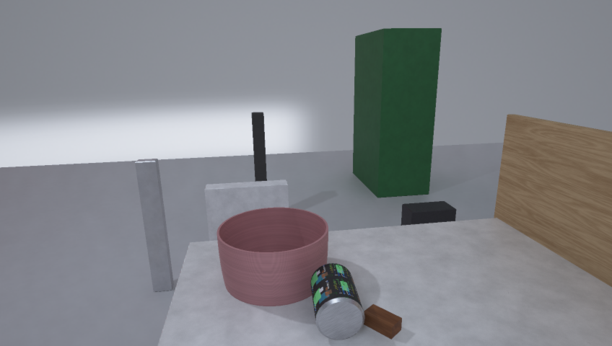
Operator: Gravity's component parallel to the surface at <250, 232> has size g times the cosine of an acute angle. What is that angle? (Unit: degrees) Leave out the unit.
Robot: 3
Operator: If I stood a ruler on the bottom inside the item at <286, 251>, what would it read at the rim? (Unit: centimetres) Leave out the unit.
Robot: 10
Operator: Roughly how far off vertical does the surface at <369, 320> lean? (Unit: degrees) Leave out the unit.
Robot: 1
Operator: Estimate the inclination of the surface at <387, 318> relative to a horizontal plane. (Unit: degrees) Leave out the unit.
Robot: 0
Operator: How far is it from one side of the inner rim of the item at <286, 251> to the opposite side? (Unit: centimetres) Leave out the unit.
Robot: 20
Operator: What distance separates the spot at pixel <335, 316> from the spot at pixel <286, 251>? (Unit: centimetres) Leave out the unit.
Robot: 13
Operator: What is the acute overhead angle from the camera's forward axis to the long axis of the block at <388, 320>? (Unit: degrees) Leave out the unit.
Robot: 46
